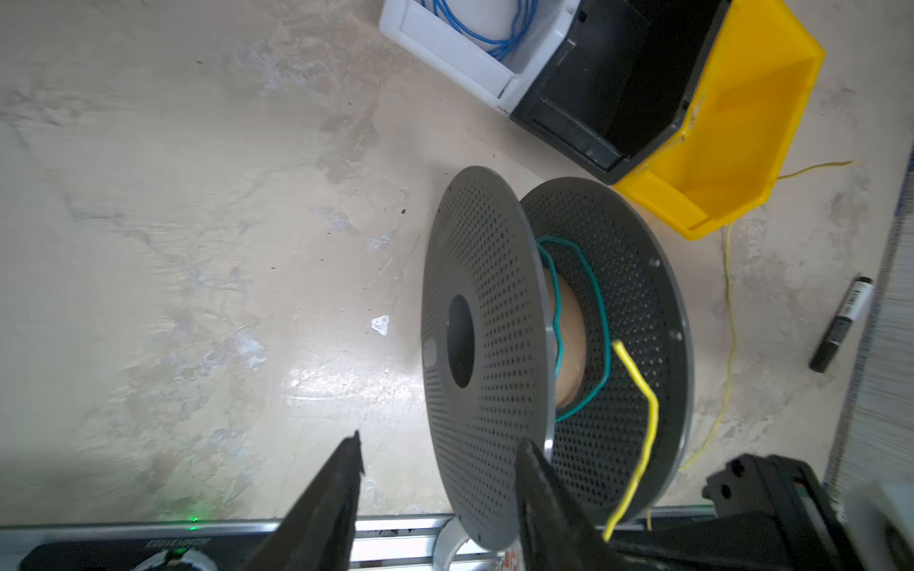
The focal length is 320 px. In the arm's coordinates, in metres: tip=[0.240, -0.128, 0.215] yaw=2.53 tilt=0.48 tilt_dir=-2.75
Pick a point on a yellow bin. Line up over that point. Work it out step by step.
Yellow bin: at (709, 175)
Going straight down, the gripper lands at: (374, 321)
Error right in the image ≈ 0.356 m
Error up in the image ≈ 0.136 m
Image right, in the arm's axes = (cos(yaw), sin(yaw)) = (cos(2.53), sin(2.53)) = (-0.819, 0.574)
Image up, in the arm's axes = (-sin(yaw), cos(yaw)) = (-0.574, -0.819)
Move = error right · image right + error up · image up = 0.356 · (-0.819, 0.574) + 0.136 · (-0.574, -0.819) = (-0.370, 0.093) m
New position = tip + move = (0.240, -0.128) + (-0.370, 0.093) = (-0.130, -0.035) m
Length of the move = √((-0.370)² + 0.093²) = 0.382 m
Lined up to begin with (within 0.02 m)? 0.382 ≥ 0.02, so no
